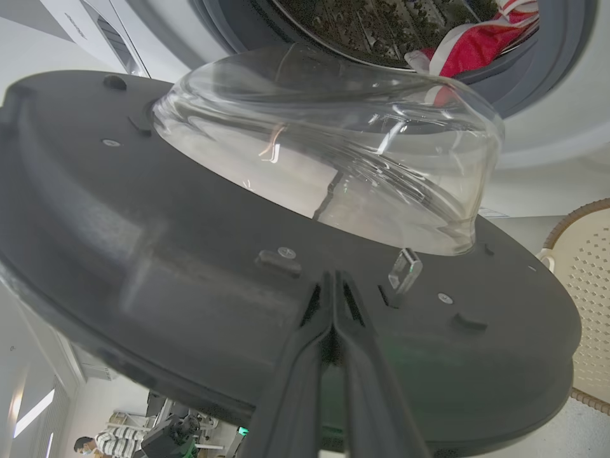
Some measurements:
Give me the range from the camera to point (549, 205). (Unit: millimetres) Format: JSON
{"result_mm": 485}

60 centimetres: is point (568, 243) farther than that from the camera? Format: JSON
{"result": false}

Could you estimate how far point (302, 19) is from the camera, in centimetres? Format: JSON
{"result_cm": 39.1}

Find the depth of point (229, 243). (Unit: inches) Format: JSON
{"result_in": 4.7}

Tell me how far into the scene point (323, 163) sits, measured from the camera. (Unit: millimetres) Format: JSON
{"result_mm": 184}

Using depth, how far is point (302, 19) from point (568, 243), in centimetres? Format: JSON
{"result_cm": 44.7}

